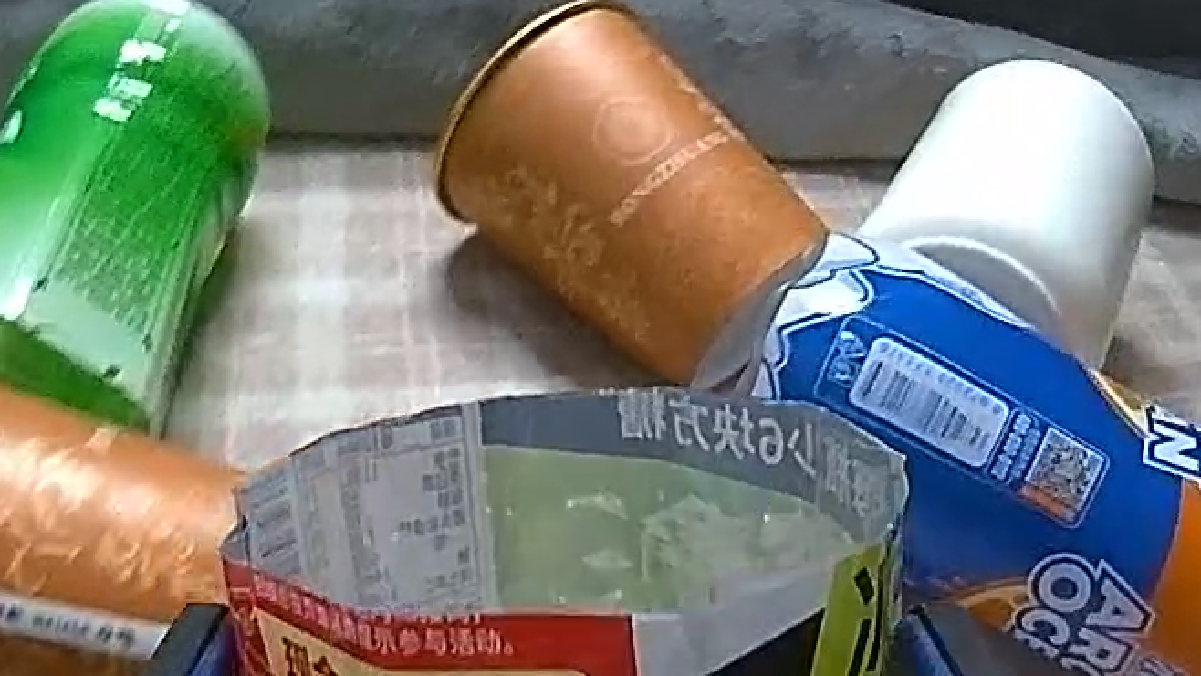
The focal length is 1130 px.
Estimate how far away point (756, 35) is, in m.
0.34
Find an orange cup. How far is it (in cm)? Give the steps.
Position in the image: (579, 156)
Edges: (535, 276), (706, 97)
Size in pixels = sqrt((706 - 535)^2 + (276 - 97)^2) = 248 px
True size: about 5.8 cm
Depth = focal length * true size / size in pixels = 1130 * 5.8 / 248 = 26.4 cm
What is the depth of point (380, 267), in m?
0.29
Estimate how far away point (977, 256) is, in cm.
23.8
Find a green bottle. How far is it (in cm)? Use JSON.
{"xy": [62, 278], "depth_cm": 18.9}
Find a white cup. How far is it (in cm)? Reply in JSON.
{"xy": [1026, 189], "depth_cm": 25.0}
